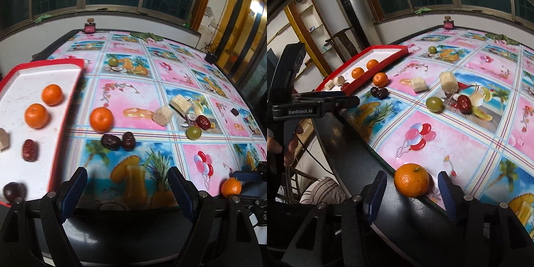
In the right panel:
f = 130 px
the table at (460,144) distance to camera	14.9 cm
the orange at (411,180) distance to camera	11.3 cm
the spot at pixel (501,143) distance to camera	12.9 cm
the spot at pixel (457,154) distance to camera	14.3 cm
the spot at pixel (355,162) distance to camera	18.1 cm
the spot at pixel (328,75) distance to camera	167.1 cm
